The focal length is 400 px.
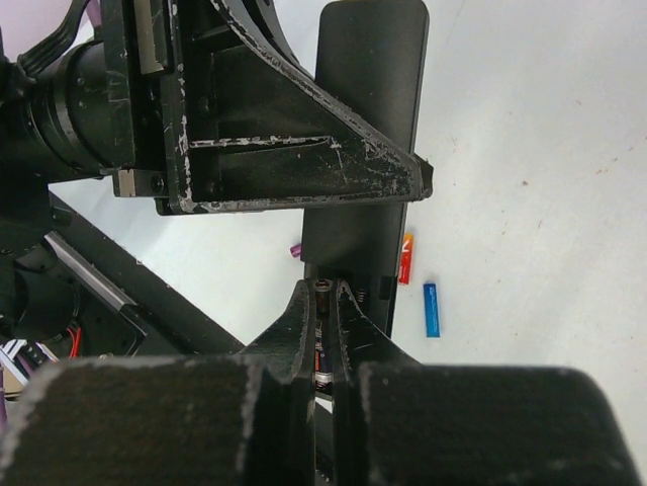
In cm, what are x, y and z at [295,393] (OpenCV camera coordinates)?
(-0.4, 1.6, 4.3)

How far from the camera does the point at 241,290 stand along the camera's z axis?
0.371 m

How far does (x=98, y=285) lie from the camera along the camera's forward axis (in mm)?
406

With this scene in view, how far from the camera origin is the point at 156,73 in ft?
0.462

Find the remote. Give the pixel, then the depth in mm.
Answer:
[372, 56], 140 mm

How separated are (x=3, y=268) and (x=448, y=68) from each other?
42.7 centimetres

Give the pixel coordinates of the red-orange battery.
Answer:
(406, 257)

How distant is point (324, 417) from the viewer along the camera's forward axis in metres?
0.113

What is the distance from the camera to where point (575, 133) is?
32.7 centimetres

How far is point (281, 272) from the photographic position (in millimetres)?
365

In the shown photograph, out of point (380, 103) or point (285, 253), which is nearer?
point (380, 103)

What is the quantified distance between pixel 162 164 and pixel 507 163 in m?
0.289

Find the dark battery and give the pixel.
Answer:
(322, 339)

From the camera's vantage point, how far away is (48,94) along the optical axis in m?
0.168

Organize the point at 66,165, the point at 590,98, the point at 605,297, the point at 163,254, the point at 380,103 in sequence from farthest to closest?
1. the point at 163,254
2. the point at 590,98
3. the point at 605,297
4. the point at 66,165
5. the point at 380,103

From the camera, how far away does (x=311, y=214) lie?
0.158 m

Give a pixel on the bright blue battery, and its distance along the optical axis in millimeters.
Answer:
[432,309], 318 millimeters

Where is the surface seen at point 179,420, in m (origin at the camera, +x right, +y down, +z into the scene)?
(-0.012, 0.014, 0.031)

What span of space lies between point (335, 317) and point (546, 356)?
26.0 cm

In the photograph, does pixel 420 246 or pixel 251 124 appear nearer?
pixel 251 124

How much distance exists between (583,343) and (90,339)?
429mm
